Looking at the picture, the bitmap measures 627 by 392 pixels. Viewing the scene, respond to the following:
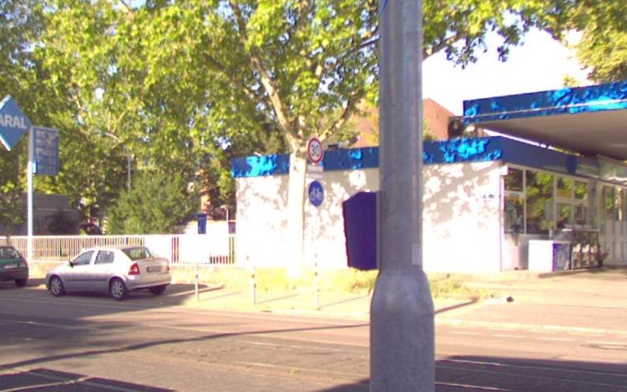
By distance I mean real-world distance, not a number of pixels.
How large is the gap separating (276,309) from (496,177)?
28.9ft

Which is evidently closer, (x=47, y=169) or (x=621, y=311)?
(x=621, y=311)

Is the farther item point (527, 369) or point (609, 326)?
point (609, 326)

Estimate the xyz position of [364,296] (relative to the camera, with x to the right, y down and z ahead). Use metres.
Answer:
(1.19, 2.42, 19.83)

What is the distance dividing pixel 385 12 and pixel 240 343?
355 inches

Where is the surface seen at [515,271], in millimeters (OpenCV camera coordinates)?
(5865, 2200, 24727)

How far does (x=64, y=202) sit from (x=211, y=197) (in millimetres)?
16942

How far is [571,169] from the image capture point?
2936 cm

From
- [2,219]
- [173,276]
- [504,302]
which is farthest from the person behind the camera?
[2,219]

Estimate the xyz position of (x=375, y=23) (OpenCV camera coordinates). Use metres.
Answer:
(0.14, -0.40, 1.95)

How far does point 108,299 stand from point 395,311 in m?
8.60

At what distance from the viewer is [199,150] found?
5758cm

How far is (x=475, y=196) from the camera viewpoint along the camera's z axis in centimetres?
2423

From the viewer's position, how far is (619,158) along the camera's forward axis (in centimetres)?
3608

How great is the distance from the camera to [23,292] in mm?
24454

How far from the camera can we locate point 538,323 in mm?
15164

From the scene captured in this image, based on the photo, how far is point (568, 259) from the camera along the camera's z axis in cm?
2568

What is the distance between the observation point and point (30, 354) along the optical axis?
357 inches

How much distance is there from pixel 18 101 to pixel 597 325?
27786 mm

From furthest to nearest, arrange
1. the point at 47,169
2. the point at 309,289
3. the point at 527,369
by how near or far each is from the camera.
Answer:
1. the point at 47,169
2. the point at 309,289
3. the point at 527,369

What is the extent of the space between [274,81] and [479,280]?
7884 millimetres

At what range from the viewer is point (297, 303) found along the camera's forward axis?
62.7 feet

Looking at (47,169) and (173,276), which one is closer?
(173,276)
